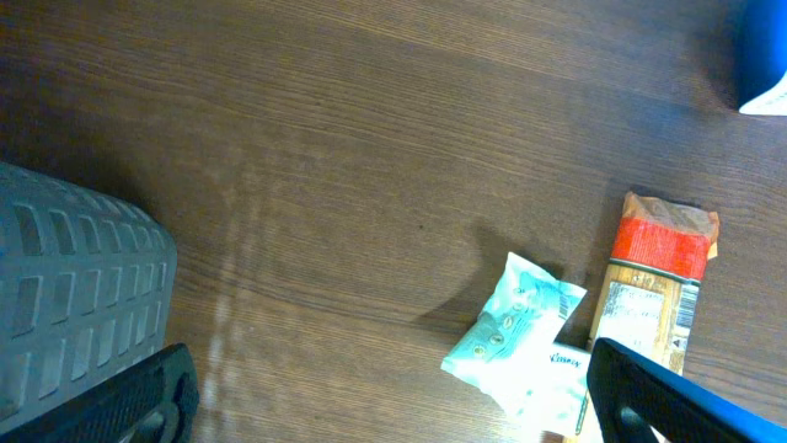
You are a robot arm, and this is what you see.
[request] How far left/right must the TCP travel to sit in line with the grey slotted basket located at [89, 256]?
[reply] Left: 17 centimetres.
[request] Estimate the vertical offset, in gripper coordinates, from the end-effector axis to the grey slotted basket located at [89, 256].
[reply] Down: 4 centimetres.
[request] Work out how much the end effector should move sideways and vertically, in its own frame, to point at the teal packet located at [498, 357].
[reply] Right: 9 centimetres, then down: 18 centimetres.
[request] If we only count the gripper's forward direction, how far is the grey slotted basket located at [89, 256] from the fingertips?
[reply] 12 centimetres.
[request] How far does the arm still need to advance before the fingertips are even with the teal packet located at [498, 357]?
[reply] 18 centimetres.
